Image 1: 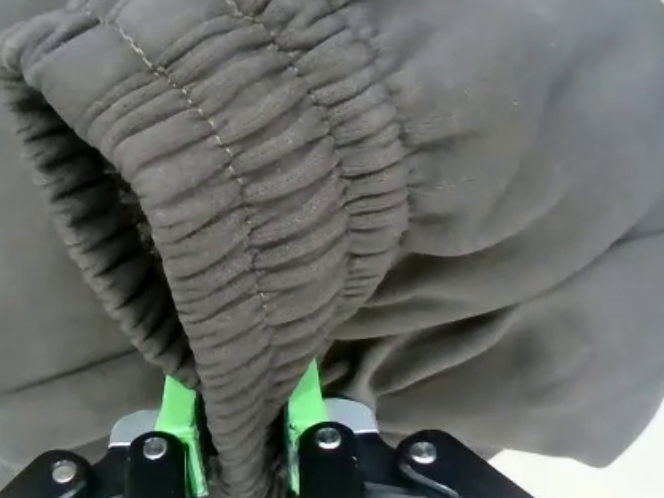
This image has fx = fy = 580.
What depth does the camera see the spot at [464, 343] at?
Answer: approx. 15.2 centimeters
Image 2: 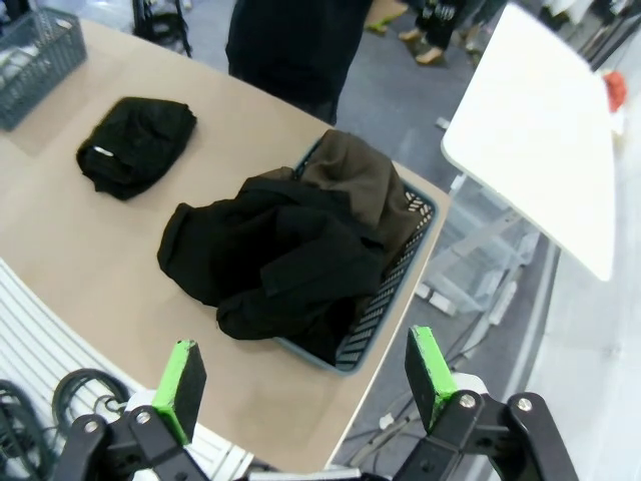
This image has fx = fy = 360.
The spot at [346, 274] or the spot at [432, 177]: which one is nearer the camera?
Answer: the spot at [346, 274]
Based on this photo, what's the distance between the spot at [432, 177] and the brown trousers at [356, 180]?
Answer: approx. 148.0 centimeters
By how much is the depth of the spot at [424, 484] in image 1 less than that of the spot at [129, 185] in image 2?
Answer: 46.6 centimeters
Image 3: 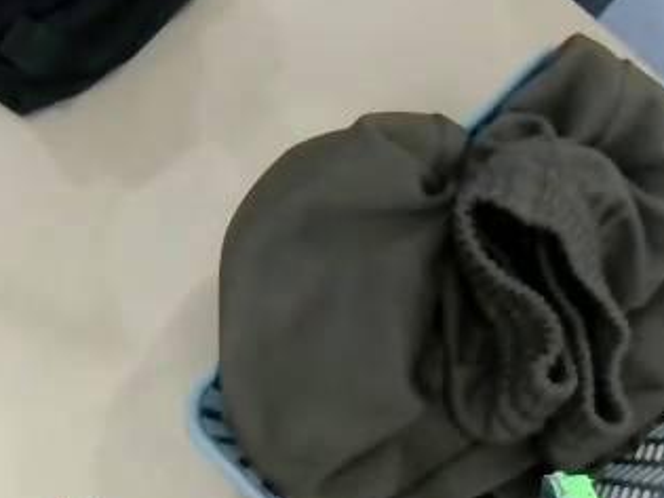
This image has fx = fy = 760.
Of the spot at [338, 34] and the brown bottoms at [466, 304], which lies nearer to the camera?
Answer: the brown bottoms at [466, 304]
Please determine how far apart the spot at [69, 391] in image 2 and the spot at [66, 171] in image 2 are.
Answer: approx. 43.4 centimeters
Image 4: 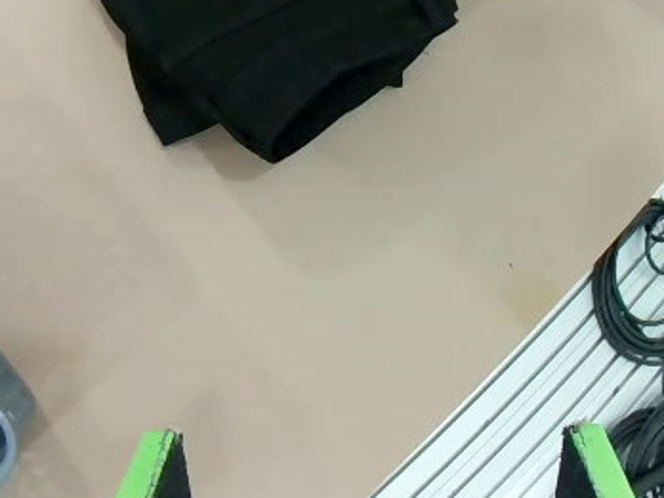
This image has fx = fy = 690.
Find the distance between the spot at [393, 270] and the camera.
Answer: approx. 50.2 centimeters
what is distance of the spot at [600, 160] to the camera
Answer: approx. 55.4 centimeters
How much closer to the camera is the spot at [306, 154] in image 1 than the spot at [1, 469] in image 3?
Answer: 35.6 centimeters
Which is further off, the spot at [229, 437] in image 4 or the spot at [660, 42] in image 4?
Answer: the spot at [660, 42] in image 4
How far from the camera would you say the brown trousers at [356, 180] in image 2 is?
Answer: approx. 49.6 centimeters
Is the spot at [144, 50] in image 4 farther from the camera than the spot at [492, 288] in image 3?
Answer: yes
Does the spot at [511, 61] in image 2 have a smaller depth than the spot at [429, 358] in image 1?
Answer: no
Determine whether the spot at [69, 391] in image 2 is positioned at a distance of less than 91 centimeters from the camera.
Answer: yes
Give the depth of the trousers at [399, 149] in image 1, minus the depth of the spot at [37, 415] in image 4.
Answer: -32.6 centimeters
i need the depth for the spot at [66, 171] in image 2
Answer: approx. 58.3 centimeters
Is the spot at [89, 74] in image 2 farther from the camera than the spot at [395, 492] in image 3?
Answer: yes
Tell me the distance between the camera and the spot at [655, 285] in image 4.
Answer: approx. 72.2 centimeters
